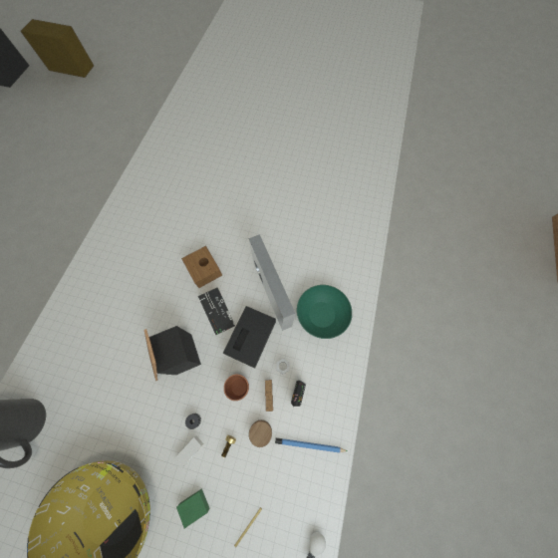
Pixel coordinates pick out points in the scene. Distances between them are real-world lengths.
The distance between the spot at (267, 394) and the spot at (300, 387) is 0.072 metres.
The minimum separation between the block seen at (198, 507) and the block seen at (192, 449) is 0.046 metres.
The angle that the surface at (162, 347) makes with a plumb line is 90°.
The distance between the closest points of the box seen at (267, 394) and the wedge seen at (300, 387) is 0.033 metres.
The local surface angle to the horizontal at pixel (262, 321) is 0°.
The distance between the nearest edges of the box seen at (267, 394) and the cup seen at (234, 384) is 0.029 metres.
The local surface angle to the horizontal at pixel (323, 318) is 0°.
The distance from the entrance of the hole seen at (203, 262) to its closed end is 0.032 metres.
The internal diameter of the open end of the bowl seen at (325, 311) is 0.109 metres.
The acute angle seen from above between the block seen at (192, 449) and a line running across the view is 47°.
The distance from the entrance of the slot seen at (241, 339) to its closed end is 0.011 metres.
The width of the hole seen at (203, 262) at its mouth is 0.021 metres.
